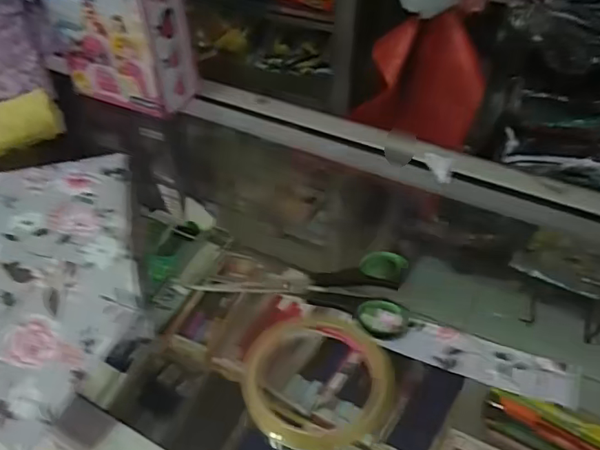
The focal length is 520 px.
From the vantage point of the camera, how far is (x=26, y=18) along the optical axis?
0.525m

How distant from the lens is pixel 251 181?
5.474 feet

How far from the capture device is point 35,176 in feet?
1.195

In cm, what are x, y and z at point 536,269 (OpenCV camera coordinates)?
(60.8, 12.5, 139.9)

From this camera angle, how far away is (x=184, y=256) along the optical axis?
69.1 cm

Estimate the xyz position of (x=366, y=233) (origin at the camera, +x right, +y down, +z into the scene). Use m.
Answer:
(0.202, 0.037, 1.657)

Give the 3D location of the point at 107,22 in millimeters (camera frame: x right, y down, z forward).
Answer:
(-180, -184, 495)

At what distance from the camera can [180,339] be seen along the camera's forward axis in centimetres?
57.9

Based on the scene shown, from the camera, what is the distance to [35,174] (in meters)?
0.366

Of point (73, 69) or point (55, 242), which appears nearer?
point (55, 242)

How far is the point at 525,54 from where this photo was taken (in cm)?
123.1

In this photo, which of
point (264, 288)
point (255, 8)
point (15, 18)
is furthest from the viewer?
point (255, 8)

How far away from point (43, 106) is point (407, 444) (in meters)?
0.486

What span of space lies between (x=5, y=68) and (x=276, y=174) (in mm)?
1149

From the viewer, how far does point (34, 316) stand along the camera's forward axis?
0.291 m

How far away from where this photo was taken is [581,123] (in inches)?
43.48

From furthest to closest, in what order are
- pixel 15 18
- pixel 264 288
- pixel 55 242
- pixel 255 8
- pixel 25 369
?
pixel 255 8
pixel 15 18
pixel 264 288
pixel 55 242
pixel 25 369

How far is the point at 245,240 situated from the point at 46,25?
1216 mm

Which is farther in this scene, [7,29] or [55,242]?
[7,29]

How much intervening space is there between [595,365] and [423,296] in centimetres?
48.6

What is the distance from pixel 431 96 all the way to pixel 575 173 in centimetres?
34.9

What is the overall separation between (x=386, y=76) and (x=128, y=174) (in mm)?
862

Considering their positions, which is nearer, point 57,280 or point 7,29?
point 57,280
